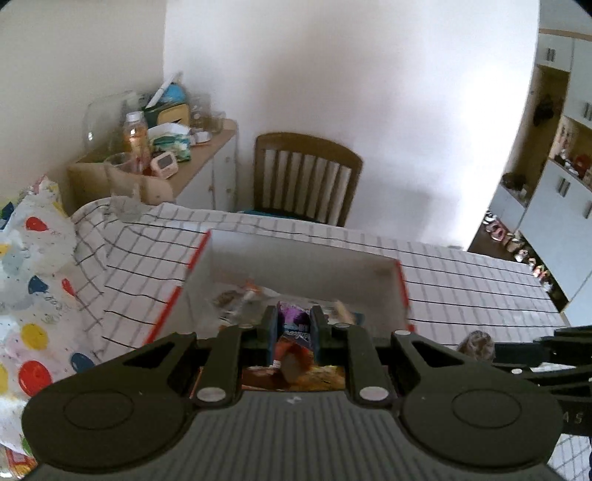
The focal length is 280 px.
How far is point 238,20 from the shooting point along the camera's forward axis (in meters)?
0.774

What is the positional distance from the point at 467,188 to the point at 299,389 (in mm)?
1260

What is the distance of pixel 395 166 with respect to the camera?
1.101 metres

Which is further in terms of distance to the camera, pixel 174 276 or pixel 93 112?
pixel 93 112

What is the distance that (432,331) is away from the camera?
15.73 inches

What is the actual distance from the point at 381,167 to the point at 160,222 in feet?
3.020

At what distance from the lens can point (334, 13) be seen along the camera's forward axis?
0.741 m

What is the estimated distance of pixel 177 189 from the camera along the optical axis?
616mm

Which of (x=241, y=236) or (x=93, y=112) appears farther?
(x=93, y=112)

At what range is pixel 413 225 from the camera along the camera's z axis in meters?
1.267

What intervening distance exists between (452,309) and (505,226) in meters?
2.559

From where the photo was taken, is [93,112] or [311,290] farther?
[93,112]

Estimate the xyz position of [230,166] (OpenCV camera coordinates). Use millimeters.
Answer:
(-248, -316, 1046)

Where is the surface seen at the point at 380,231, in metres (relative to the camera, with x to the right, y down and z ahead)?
(0.426, -0.076, 1.304)

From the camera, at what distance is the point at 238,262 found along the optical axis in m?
0.400

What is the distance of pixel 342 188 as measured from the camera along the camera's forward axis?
107.9cm

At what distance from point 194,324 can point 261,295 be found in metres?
0.102
